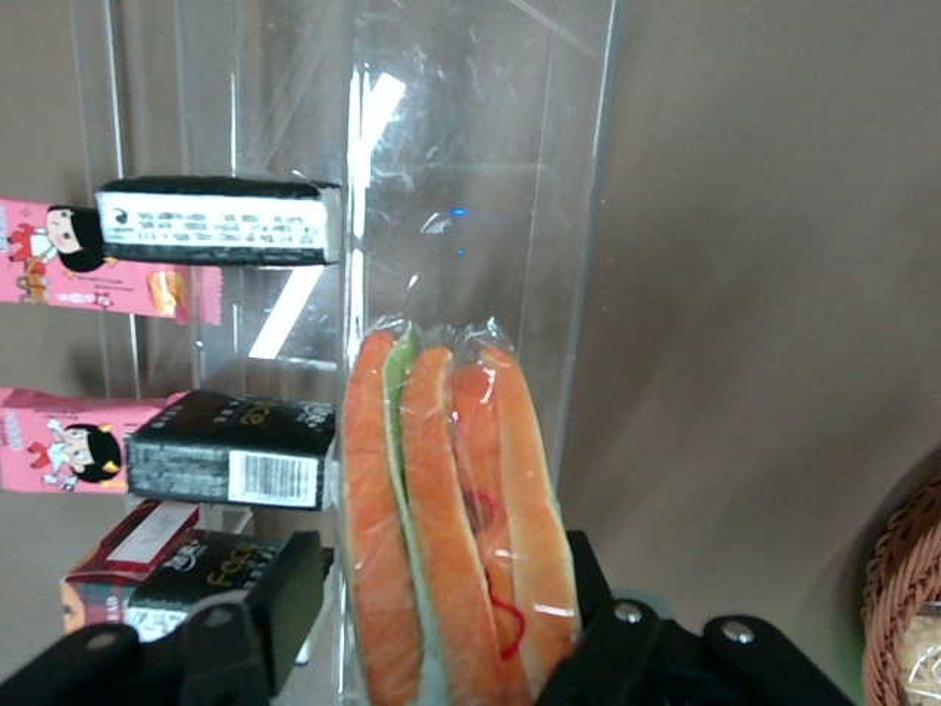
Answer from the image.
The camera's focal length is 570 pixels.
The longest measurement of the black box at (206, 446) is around 7.2 centimetres.
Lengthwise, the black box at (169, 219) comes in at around 7.7 centimetres.
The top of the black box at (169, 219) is 14.4 centimetres above the table.
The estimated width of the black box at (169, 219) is 2.8 centimetres.
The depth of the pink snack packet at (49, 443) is 28.9 centimetres.
